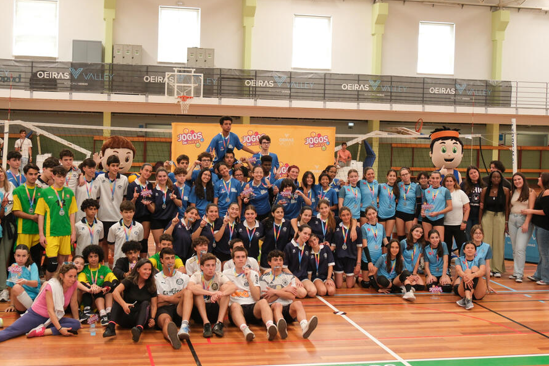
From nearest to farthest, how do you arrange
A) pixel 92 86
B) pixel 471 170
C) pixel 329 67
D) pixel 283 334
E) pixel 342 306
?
pixel 283 334
pixel 342 306
pixel 471 170
pixel 92 86
pixel 329 67

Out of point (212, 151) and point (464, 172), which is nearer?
point (212, 151)

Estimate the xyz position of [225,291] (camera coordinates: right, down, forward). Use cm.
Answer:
(-55, 121, 663)

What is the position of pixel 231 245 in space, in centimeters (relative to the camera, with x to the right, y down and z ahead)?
(-56, 81, 761)

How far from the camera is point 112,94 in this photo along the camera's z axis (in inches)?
774

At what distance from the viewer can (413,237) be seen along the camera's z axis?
27.6ft

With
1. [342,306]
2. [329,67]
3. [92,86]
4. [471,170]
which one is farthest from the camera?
[329,67]

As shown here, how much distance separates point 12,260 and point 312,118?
16.6 meters

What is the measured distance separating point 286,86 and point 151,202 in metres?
13.6

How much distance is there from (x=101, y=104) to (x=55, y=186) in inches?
527

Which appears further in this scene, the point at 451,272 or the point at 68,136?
the point at 68,136

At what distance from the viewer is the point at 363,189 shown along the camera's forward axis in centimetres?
935

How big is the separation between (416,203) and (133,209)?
14.8 ft

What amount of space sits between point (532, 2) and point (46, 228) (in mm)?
23778

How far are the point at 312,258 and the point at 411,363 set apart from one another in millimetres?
2660

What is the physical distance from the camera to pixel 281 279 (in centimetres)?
706

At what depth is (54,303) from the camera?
634cm

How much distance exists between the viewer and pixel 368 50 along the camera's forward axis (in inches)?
930

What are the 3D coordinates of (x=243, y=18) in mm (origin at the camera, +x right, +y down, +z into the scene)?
(-1192, -6331, 22348)

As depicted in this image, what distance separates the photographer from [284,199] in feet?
28.6

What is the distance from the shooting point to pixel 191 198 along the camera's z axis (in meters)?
8.58

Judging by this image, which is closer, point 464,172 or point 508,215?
point 508,215

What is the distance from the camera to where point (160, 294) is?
6.65 m
